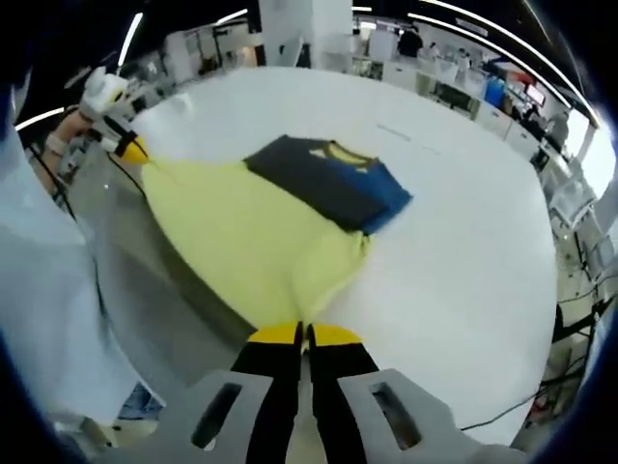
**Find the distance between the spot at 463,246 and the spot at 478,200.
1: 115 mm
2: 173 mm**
2

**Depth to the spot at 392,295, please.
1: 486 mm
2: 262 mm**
2

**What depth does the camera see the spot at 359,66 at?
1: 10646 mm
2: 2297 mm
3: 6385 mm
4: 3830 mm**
2

